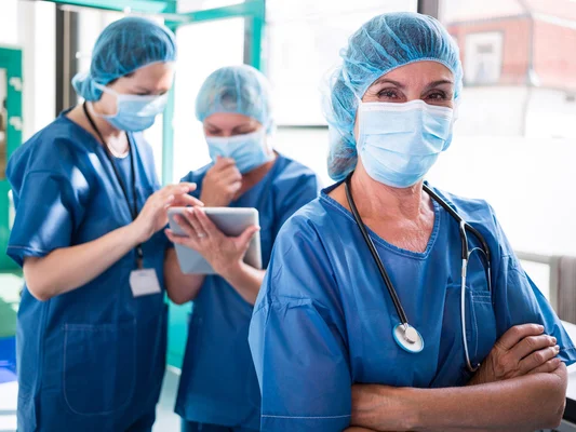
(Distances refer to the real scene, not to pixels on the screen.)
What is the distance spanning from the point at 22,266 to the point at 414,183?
3.53 ft

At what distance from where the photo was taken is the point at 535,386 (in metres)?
1.03

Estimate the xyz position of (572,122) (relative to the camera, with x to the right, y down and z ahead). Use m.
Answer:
(1.00, -0.33, 2.11)

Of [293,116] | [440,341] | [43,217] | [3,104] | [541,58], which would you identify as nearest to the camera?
[440,341]

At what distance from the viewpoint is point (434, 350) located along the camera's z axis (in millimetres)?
1015

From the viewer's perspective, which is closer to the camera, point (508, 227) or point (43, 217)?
point (43, 217)

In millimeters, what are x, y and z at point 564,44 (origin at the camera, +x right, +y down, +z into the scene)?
(992, -614, 2143)

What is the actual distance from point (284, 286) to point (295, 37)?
2.30 meters

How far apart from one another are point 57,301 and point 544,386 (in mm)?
1164

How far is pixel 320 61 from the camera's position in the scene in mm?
2980

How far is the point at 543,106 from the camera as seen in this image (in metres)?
2.19

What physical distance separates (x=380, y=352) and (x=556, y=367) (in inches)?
13.5

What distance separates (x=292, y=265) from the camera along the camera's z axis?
1.02 metres

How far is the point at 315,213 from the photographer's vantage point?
109 cm

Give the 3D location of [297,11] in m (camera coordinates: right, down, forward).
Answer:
(0.05, -1.04, 3.05)

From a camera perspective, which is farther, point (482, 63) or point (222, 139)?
point (482, 63)

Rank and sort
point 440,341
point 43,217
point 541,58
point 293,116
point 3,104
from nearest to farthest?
point 440,341 → point 43,217 → point 541,58 → point 293,116 → point 3,104

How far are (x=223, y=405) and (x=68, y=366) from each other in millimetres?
424

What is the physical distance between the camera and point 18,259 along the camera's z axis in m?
1.60

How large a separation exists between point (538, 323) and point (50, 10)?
15.5ft

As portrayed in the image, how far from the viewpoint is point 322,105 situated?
128 centimetres

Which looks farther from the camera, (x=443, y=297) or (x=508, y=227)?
(x=508, y=227)

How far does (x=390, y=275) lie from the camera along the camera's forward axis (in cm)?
105
